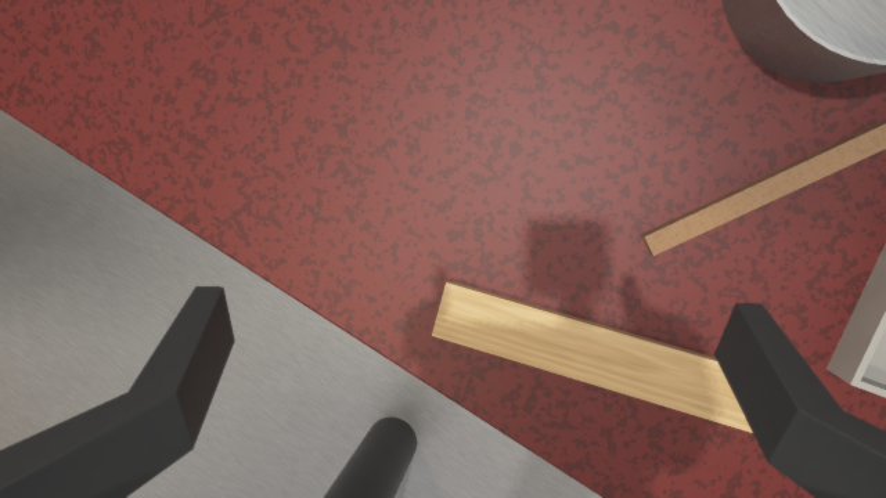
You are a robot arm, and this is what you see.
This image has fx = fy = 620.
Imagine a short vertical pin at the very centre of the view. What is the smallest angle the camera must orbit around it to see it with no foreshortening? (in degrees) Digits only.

79

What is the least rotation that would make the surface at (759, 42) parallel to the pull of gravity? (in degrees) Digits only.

4

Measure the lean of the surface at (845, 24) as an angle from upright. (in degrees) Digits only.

90

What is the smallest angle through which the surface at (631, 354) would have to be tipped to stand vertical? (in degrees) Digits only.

90

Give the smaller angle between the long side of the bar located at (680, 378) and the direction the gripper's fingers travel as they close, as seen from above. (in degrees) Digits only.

13

